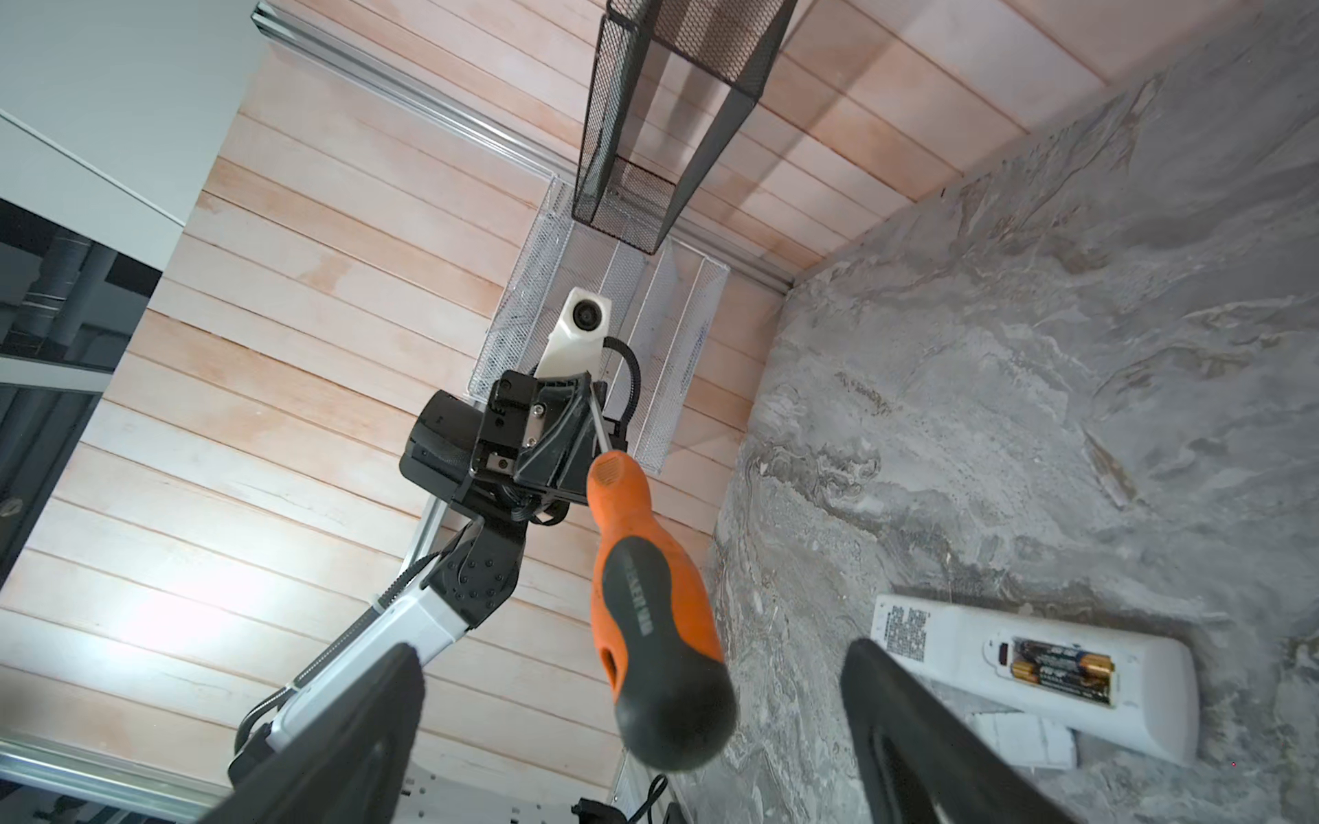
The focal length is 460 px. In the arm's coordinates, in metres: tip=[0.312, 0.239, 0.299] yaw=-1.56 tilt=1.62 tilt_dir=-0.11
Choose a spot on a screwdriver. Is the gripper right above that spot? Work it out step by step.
Screwdriver: at (652, 619)
Spot straight below the gripper: (658, 680)
Offset right in the picture ~ 0.003 m
Offset up in the picture ~ 0.012 m
Picture right, in the arm's axes = (cos(yaw), sin(yaw)) = (cos(-1.56), sin(-1.56)) = (0.011, -1.000)
Picture up, in the arm's axes = (-sin(yaw), cos(yaw)) = (1.000, 0.011)
Move = offset right * picture right + offset up * picture up = 0.003 * (0.011, -1.000) + 0.012 * (1.000, 0.011) = (0.012, -0.003) m
New position = tip + move = (0.312, 0.239) + (0.012, -0.003) = (0.324, 0.236) m
Length of the move = sqrt(0.012**2 + (-0.003)**2) = 0.012 m
Lined up (within 0.02 m)? 0.012 < 0.02, so yes
